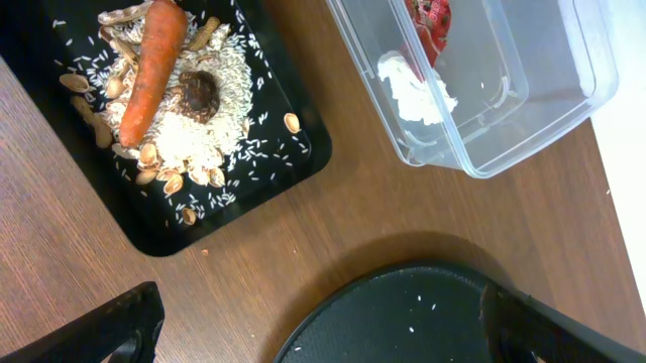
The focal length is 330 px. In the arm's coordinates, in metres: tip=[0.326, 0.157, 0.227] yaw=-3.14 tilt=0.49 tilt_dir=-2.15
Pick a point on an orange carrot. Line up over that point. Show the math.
Orange carrot: pixel (151, 66)
Going straight down, the gripper lands at: (257, 205)
Offset right in the picture ≈ -0.085 m
Offset up in the picture ≈ 0.116 m
Picture right, in the arm's axes = (cos(yaw), sin(yaw)) = (cos(-3.14), sin(-3.14)) = (-1.000, -0.002)
Picture up, in the arm's axes = (-sin(yaw), cos(yaw)) = (0.002, -1.000)
Move = offset right × picture right + offset up × picture up = -0.085 × (-1.000, -0.002) + 0.116 × (0.002, -1.000) = (0.085, -0.116) m
Target = tip + move = (0.326, 0.157) + (0.085, -0.116) = (0.411, 0.041) m
Length of the move = √(0.085² + (-0.116)²) = 0.144 m
Lined up before moving (within 0.02 m)? 0.144 ≥ 0.02, so no
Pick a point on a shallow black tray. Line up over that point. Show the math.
Shallow black tray: pixel (283, 165)
Going straight down, the gripper lands at: (257, 205)
Offset right in the picture ≈ 0.027 m
Offset up in the picture ≈ 0.037 m
Picture right, in the arm's axes = (cos(yaw), sin(yaw)) = (cos(-3.14), sin(-3.14)) = (-1.000, -0.002)
Picture up, in the arm's axes = (-sin(yaw), cos(yaw)) = (0.002, -1.000)
Move = offset right × picture right + offset up × picture up = 0.027 × (-1.000, -0.002) + 0.037 × (0.002, -1.000) = (-0.027, -0.037) m
Target = tip + move = (0.326, 0.157) + (-0.027, -0.037) = (0.299, 0.120) m
Length of the move = √((-0.027)² + (-0.037)²) = 0.046 m
Lined up before moving (within 0.02 m)? 0.046 ≥ 0.02, so no
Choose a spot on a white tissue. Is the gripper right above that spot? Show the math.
White tissue: pixel (414, 90)
Going straight down, the gripper lands at: (257, 205)
Offset right in the picture ≈ 0.155 m
Offset up in the picture ≈ 0.115 m
Picture right, in the arm's axes = (cos(yaw), sin(yaw)) = (cos(-3.14), sin(-3.14)) = (-1.000, -0.002)
Picture up, in the arm's axes = (-sin(yaw), cos(yaw)) = (0.002, -1.000)
Move = offset right × picture right + offset up × picture up = 0.155 × (-1.000, -0.002) + 0.115 × (0.002, -1.000) = (-0.155, -0.115) m
Target = tip + move = (0.326, 0.157) + (-0.155, -0.115) = (0.171, 0.042) m
Length of the move = √((-0.155)² + (-0.115)²) = 0.193 m
Lined up (within 0.02 m)? 0.193 ≥ 0.02, so no
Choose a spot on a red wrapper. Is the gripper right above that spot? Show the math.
Red wrapper: pixel (432, 18)
Going straight down, the gripper lands at: (257, 205)
Offset right in the picture ≈ 0.171 m
Offset up in the picture ≈ 0.187 m
Picture right, in the arm's axes = (cos(yaw), sin(yaw)) = (cos(-3.14), sin(-3.14)) = (-1.000, -0.002)
Picture up, in the arm's axes = (-sin(yaw), cos(yaw)) = (0.002, -1.000)
Move = offset right × picture right + offset up × picture up = 0.171 × (-1.000, -0.002) + 0.187 × (0.002, -1.000) = (-0.171, -0.187) m
Target = tip + move = (0.326, 0.157) + (-0.171, -0.187) = (0.155, -0.030) m
Length of the move = √((-0.171)² + (-0.187)²) = 0.253 m
Lined up (within 0.02 m)? 0.253 ≥ 0.02, so no
